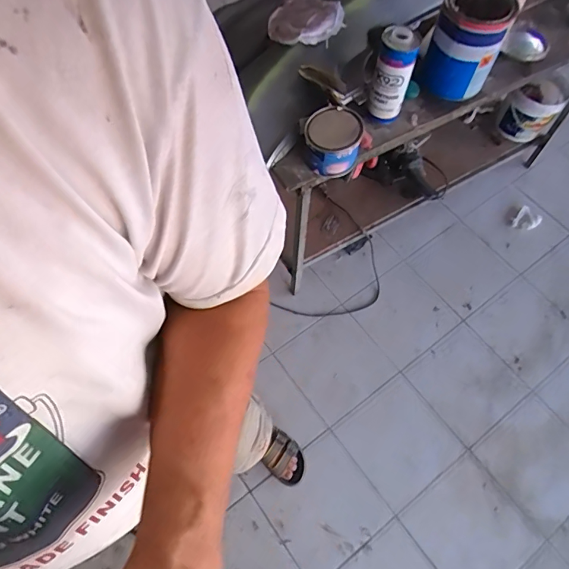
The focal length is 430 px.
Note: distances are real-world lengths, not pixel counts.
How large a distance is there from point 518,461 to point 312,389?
650mm

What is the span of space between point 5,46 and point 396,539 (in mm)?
1382

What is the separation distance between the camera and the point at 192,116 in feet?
0.665

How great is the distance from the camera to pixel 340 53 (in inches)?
43.32

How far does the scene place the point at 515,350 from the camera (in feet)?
4.695

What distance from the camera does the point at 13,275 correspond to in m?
0.174

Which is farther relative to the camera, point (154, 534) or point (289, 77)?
point (289, 77)

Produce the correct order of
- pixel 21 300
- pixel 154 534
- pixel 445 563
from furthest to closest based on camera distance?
pixel 445 563
pixel 154 534
pixel 21 300

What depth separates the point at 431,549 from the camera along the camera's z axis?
1.197 metres

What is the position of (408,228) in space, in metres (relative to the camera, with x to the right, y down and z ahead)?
(0.467, -0.209, 1.629)

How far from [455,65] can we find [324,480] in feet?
3.830

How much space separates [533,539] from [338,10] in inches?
58.28

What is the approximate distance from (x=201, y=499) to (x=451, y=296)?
1402mm

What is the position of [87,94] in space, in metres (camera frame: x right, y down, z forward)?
(-0.075, -0.072, 0.164)

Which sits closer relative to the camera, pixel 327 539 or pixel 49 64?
pixel 49 64

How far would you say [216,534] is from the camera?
278mm

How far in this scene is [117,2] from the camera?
15.8cm

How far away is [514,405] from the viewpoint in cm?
136.4

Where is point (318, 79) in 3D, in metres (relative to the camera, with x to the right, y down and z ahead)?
(0.079, -0.471, 0.998)

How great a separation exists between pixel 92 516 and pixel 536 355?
4.861 ft

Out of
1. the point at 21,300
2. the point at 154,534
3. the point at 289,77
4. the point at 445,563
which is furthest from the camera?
the point at 445,563

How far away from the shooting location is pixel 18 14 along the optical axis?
0.145 metres
